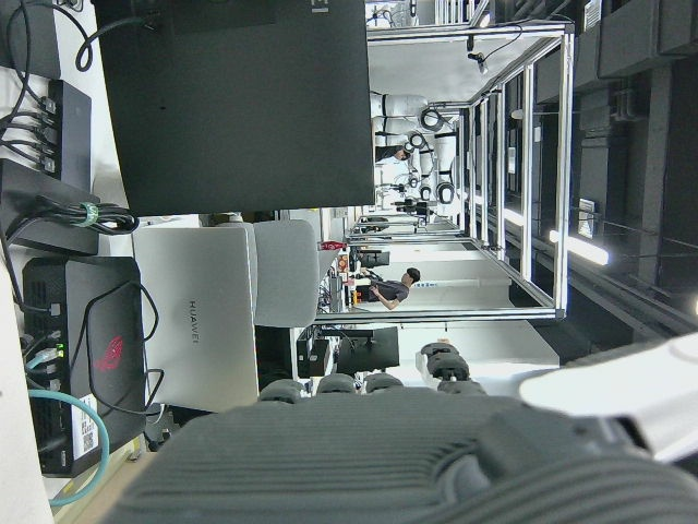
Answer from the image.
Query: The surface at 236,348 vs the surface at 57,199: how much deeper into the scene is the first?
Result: Close to 8.9 in.
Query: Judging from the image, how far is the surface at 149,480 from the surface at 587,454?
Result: Somewhere around 2.7 in.
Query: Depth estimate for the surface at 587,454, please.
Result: The camera is 2.8 in from the surface at 587,454.
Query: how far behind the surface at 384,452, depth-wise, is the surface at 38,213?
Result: Just about 18.4 in.
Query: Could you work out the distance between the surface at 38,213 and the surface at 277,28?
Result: ~13.6 in
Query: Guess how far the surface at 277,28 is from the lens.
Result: Looks like 23.9 in.
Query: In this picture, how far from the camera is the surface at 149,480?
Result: 3.3 in or so.
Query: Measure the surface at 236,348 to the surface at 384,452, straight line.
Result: Best guess: 29.8 in.
